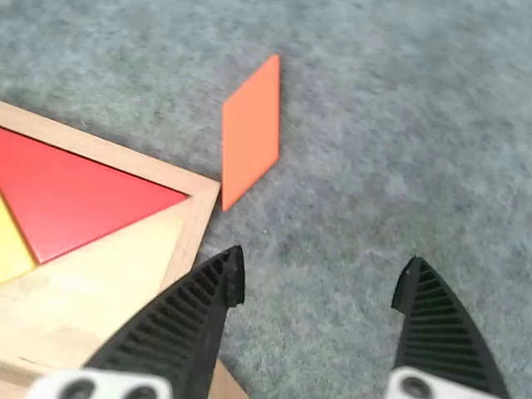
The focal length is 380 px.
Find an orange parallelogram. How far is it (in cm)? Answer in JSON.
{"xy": [250, 134], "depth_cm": 17.6}
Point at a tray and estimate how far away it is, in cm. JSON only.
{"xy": [193, 223], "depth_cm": 17.5}
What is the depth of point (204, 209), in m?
0.175
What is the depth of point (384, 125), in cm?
18.9
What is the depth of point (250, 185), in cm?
18.0
